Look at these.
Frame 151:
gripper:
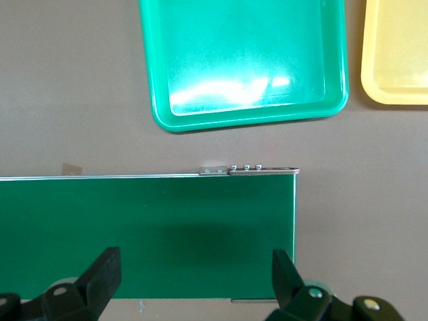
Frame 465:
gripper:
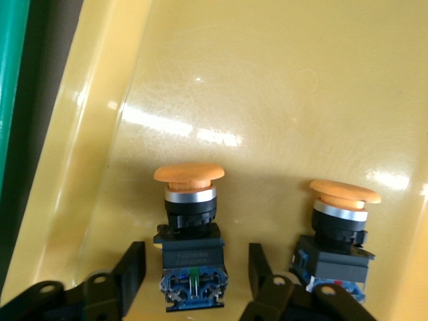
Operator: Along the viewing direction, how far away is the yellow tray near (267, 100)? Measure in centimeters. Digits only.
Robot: 16.7
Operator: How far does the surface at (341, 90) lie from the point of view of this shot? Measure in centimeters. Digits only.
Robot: 17.1
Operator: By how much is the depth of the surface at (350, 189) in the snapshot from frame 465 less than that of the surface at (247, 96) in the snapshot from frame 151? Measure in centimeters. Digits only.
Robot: 20.1
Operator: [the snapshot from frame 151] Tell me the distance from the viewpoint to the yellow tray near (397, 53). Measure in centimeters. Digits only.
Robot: 33.7
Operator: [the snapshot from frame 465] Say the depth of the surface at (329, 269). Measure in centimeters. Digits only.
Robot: 14.6
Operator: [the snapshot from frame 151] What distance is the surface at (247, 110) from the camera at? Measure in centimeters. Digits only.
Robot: 34.9
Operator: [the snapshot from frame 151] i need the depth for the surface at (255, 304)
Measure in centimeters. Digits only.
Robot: 38.4
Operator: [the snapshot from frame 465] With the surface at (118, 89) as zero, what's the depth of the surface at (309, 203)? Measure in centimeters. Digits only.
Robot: 2.3
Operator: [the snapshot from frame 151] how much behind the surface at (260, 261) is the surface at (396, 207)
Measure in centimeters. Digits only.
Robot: 5.6
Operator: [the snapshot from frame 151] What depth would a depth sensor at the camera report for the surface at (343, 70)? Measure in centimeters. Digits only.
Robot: 32.3
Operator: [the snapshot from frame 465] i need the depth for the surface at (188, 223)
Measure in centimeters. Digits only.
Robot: 13.9
